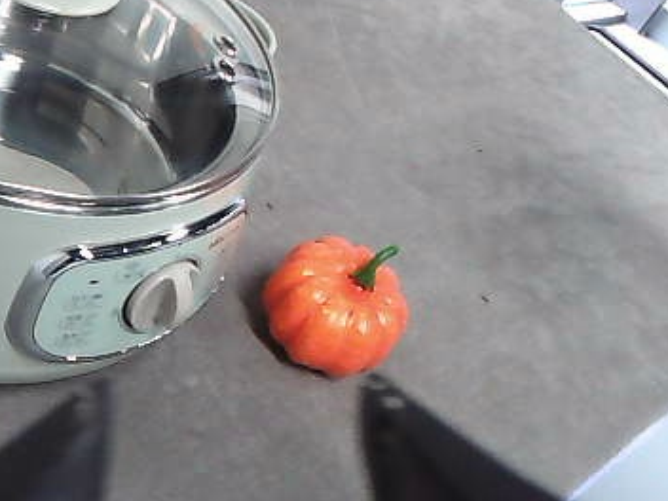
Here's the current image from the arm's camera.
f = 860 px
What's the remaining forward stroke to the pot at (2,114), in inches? It's 15.2 in.
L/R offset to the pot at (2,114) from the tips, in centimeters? 13.8 cm left to line up with the pot at (2,114).
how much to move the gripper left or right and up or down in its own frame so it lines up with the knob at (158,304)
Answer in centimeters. In the gripper's frame, pointing the fingers straight at the knob at (158,304) calls for a shift of 3.4 cm left and 8.9 cm down.
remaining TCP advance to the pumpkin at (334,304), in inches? 12.3 in in the pointing direction.
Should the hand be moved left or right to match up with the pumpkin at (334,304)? Going by the photo, right.
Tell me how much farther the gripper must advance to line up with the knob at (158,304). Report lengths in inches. 8.8 in ahead.
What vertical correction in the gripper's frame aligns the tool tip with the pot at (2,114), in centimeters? The gripper's vertical error to the pot at (2,114), expressed in its own frame, is 4.2 cm down.
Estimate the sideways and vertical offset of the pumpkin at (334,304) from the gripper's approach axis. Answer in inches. To line the gripper up with the pumpkin at (334,304) in its own frame, it should move 2.1 in right and 5.2 in down.
